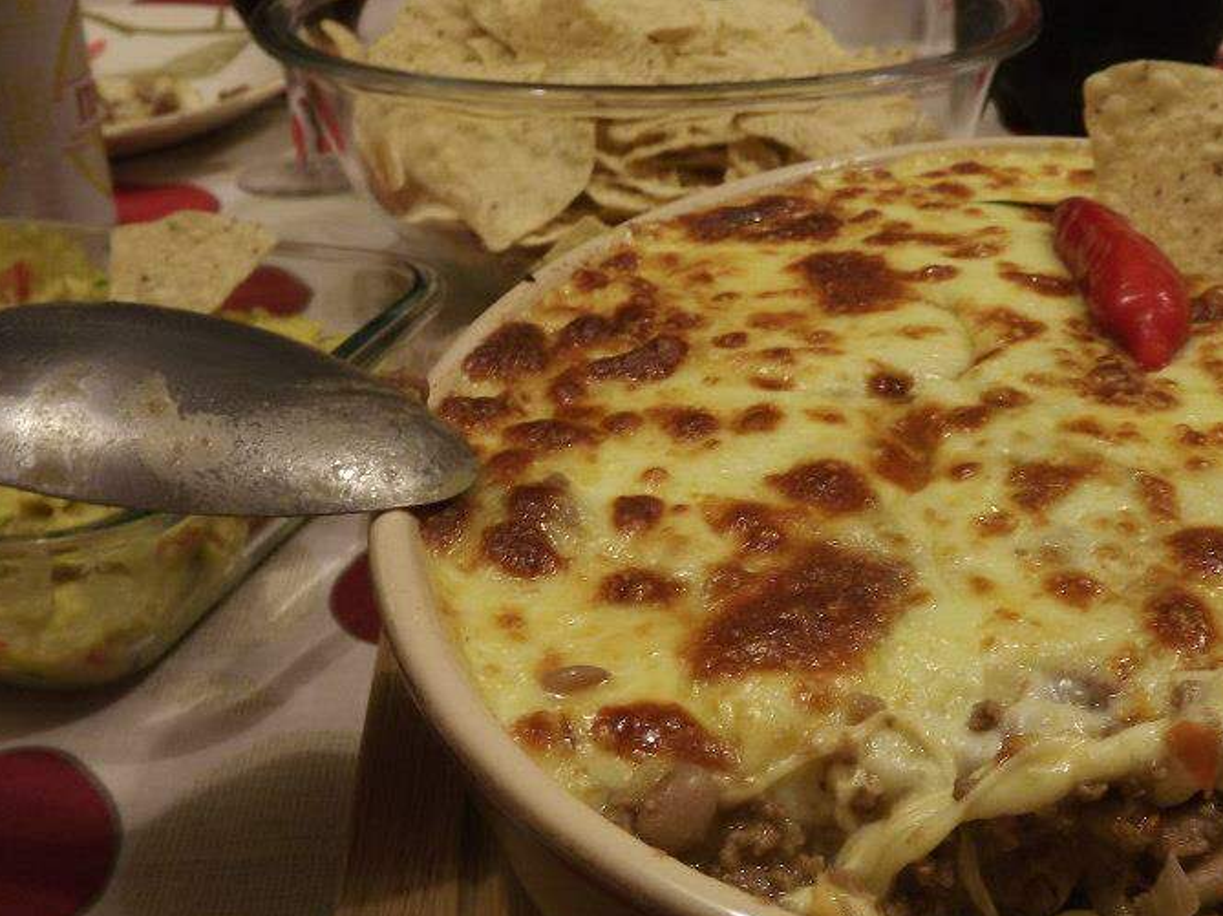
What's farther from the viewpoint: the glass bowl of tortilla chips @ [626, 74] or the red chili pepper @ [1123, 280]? the glass bowl of tortilla chips
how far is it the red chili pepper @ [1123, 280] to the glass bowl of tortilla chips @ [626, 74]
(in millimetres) roughly 233 mm
